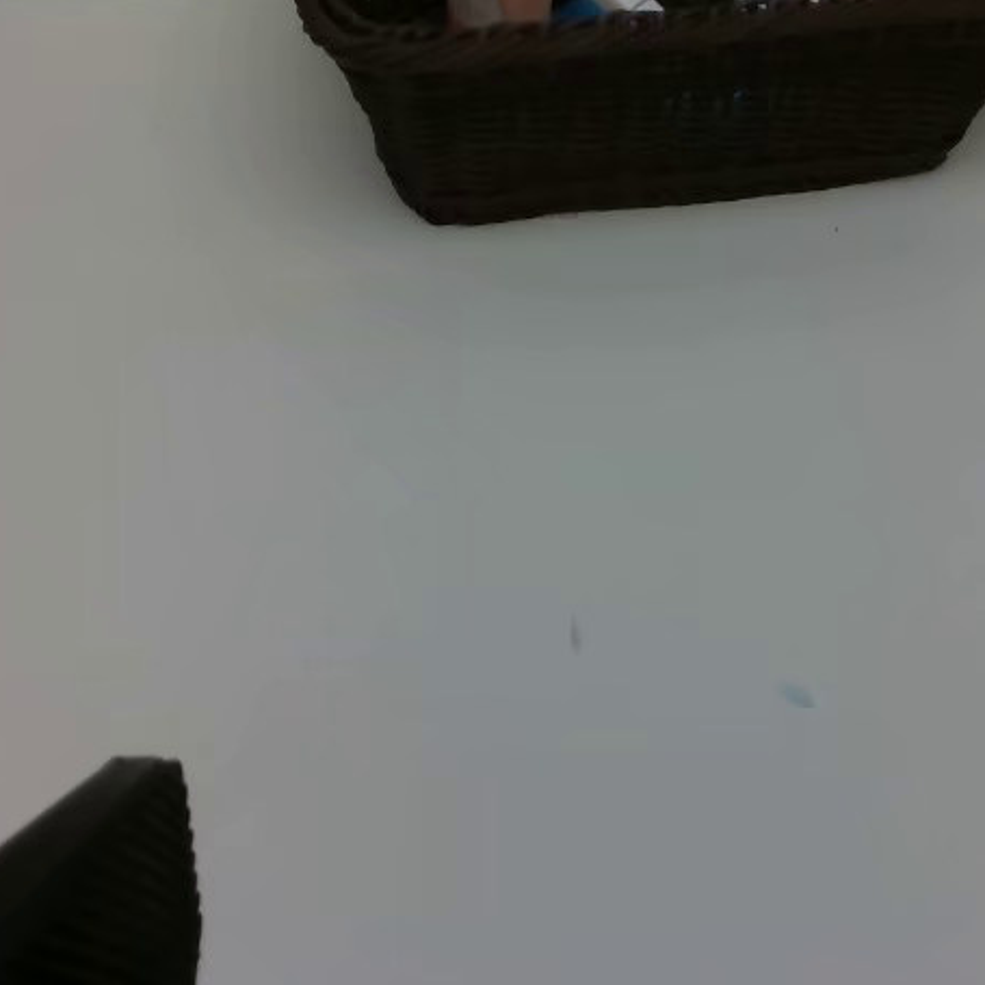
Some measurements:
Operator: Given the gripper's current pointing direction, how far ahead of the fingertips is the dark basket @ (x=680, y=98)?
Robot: 0.378 metres
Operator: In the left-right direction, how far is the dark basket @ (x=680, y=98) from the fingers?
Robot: 0.037 metres to the right
